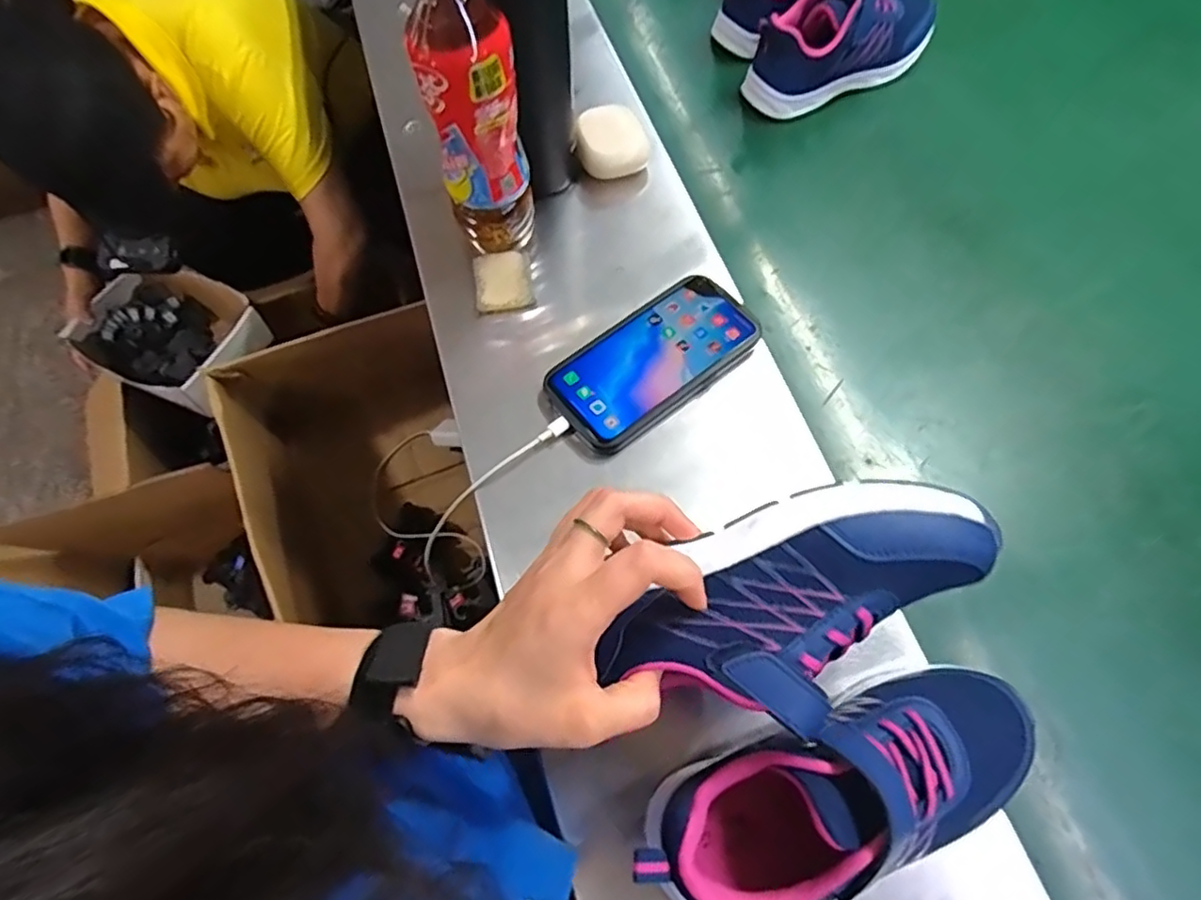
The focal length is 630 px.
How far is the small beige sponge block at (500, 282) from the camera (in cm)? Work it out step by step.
Edges: (498, 252), (506, 312)
Actual span across the view ≈ 4.9 cm
Apparent span = √((506 - 498)² + (312 - 252)²) = 61 px
Depth = focal length · actual span / apparent span = 630 · 4.9 / 61 = 50.6 cm
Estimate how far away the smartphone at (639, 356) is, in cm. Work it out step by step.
Edges: (570, 427), (740, 303)
Actual span across the view ≈ 15.9 cm
Apparent span = √((740 - 570)² + (427 - 303)²) = 210 px
Depth = focal length · actual span / apparent span = 630 · 15.9 / 210 = 47.7 cm
